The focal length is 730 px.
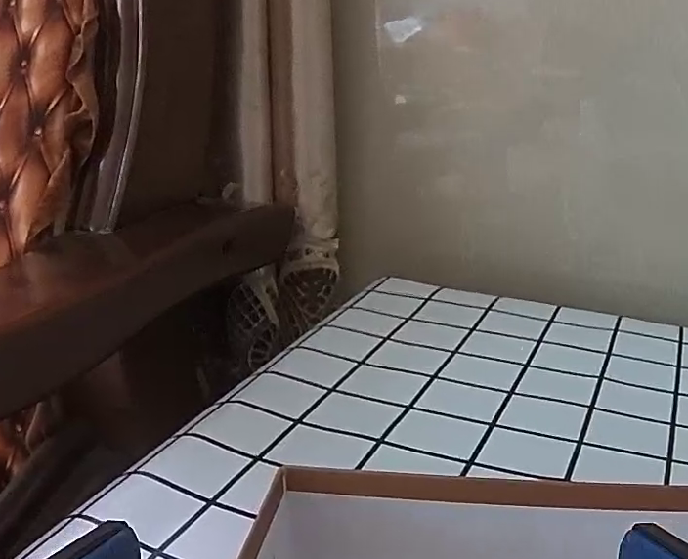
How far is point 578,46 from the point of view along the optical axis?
0.52 meters

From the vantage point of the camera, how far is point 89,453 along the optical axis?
18.96 inches

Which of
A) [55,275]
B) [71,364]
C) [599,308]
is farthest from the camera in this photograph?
[599,308]

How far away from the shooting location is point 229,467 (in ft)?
1.11

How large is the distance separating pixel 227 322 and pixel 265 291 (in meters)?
0.05

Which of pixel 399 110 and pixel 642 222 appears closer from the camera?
pixel 642 222

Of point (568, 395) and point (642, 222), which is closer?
point (568, 395)

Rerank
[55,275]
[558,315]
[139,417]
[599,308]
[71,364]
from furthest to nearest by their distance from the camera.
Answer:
[599,308] → [558,315] → [139,417] → [55,275] → [71,364]

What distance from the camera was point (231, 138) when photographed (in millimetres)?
596

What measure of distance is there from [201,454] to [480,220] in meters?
0.33

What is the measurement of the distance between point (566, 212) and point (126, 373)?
1.143 feet

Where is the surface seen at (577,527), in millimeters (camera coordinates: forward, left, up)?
(241, -83, -87)

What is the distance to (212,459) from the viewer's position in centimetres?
34.7

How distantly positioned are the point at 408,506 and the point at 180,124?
1.203ft

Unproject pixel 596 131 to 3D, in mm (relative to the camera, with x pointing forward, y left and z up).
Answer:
(529, -190, 116)

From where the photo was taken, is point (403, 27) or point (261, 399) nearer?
point (261, 399)

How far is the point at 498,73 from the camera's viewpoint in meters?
0.55

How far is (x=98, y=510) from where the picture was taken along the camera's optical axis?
0.991 ft

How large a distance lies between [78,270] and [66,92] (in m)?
0.15

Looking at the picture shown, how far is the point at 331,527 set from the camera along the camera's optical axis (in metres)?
0.26

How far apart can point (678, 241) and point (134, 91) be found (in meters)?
0.41

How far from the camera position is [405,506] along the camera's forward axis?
0.25 m

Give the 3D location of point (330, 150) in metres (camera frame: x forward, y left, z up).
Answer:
(0.609, 0.012, 0.109)
